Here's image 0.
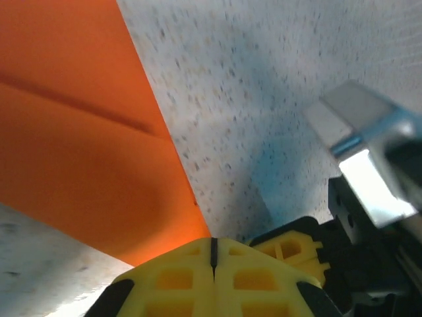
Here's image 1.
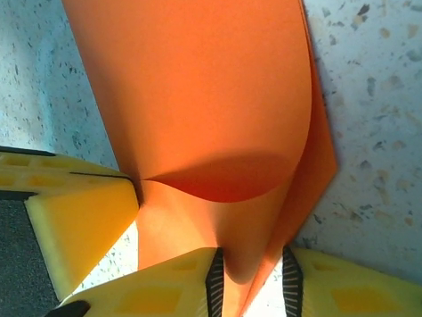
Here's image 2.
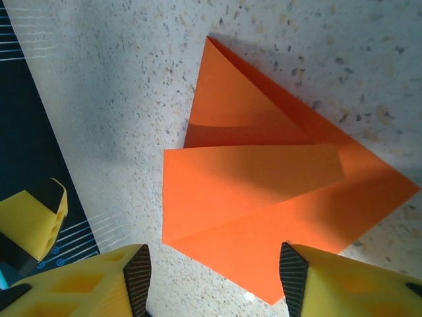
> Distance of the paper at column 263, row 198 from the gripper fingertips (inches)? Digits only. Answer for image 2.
1.2
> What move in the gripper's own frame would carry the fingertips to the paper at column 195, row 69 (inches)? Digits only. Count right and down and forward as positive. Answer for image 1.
[-0.7, -1.8, 1.1]
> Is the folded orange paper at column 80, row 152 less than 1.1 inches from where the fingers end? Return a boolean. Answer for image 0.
False
